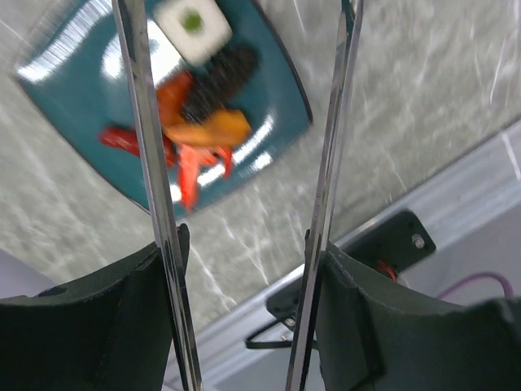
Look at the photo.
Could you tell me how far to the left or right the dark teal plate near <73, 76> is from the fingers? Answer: Left: 0.140 metres
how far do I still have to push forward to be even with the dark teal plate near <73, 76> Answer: Around 0.144 metres
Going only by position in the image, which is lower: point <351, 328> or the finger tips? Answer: Point <351, 328>
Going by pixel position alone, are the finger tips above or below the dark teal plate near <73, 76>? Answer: Below
